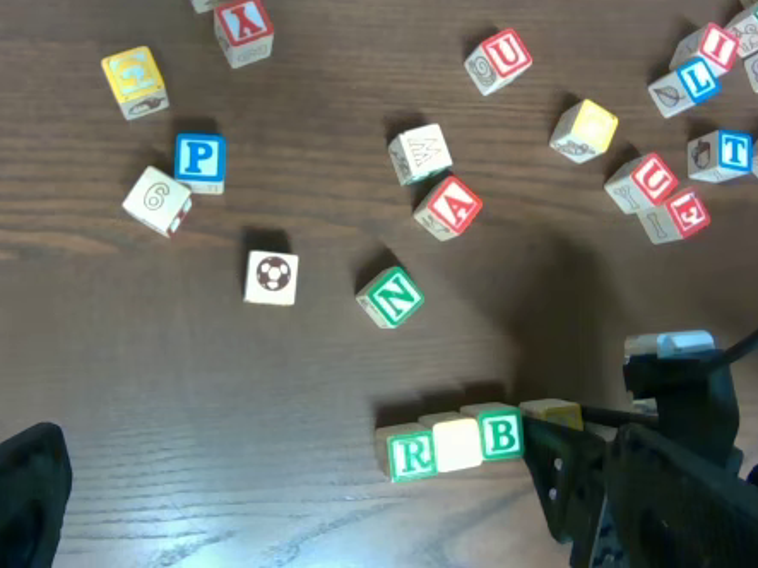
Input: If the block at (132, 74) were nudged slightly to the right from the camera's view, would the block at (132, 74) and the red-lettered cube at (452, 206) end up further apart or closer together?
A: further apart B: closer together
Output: B
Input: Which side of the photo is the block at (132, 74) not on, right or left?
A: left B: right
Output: B
